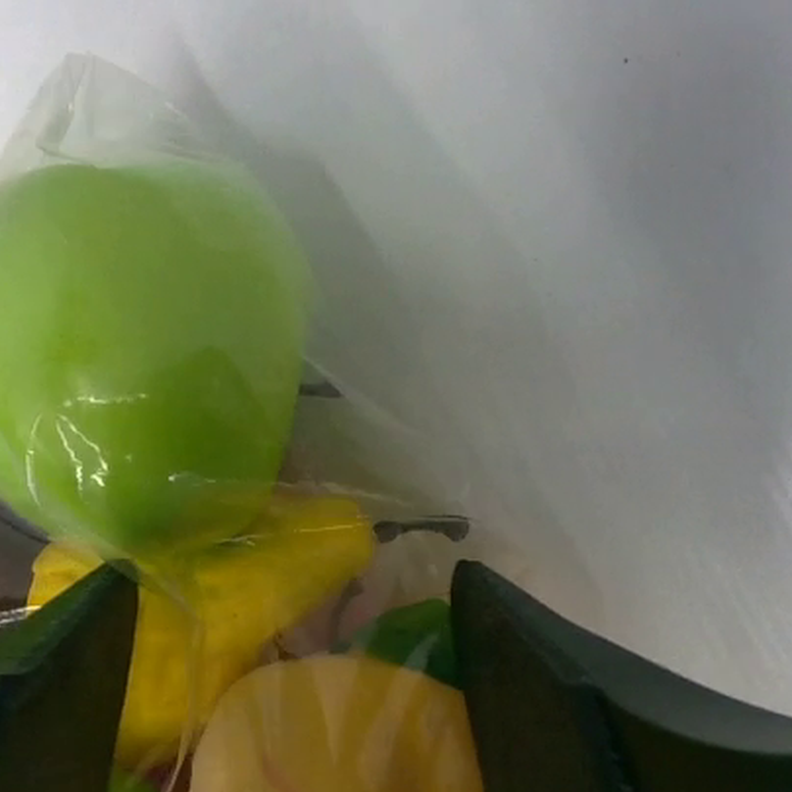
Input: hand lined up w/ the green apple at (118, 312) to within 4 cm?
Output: No
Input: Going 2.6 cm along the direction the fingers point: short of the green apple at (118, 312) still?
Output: No
